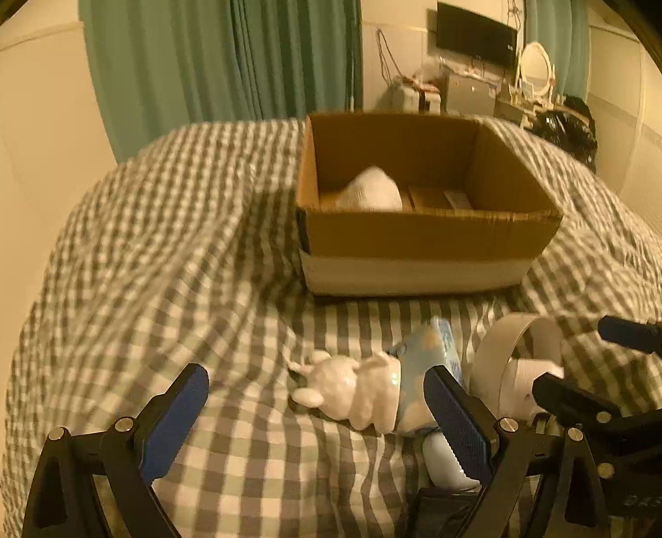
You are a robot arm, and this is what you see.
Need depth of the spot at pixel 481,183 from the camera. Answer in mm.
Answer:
304mm
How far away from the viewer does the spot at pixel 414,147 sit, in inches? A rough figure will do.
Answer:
12in
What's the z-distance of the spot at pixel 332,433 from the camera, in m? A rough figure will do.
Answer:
0.14m
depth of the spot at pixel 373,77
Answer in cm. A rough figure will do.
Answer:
176cm
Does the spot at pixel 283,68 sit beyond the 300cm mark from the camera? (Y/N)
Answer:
N
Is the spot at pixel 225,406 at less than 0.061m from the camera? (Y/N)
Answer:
N
